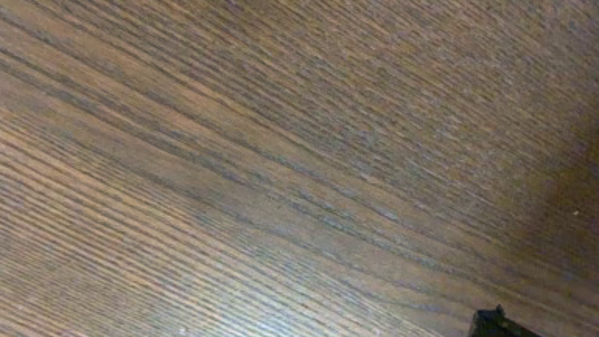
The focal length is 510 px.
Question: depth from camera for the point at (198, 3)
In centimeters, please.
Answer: 13.8 centimeters

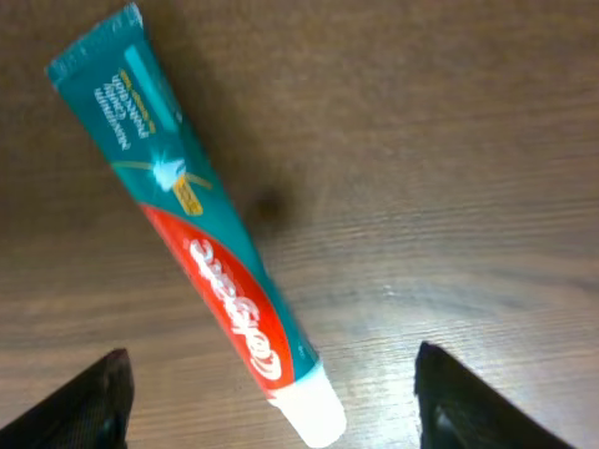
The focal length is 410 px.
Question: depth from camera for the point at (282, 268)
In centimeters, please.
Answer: 13.9 centimeters

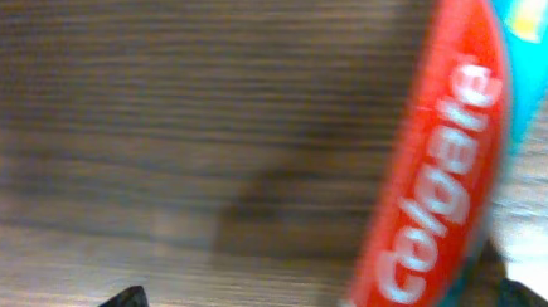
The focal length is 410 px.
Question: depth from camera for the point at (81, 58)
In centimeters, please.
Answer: 11.0 centimeters

